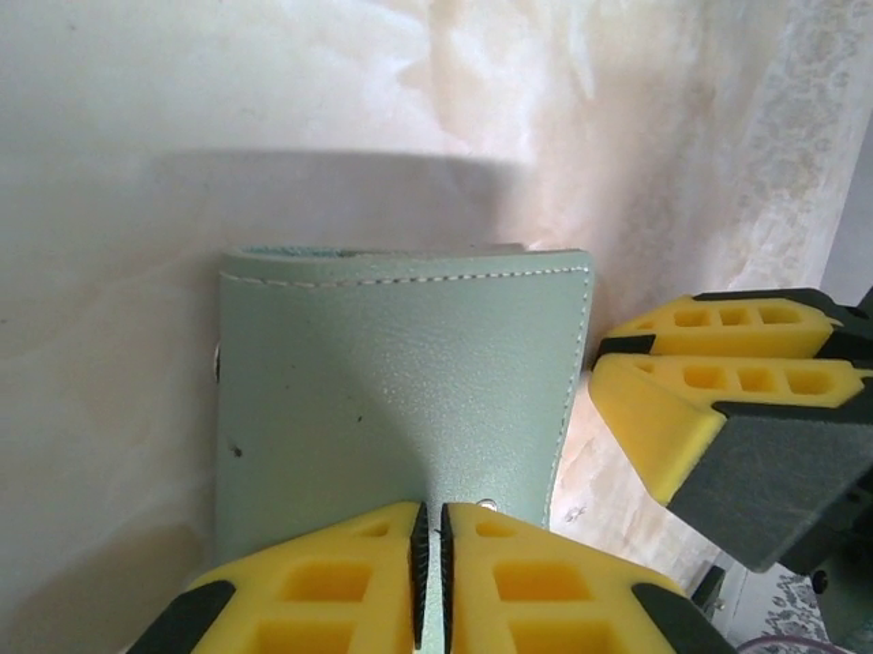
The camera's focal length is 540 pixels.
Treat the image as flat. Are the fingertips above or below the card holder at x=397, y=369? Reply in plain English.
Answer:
In the image, the fingertips are below the card holder at x=397, y=369.
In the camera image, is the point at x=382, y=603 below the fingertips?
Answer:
Yes.
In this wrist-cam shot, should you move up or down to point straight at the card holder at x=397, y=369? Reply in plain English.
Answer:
It's up.
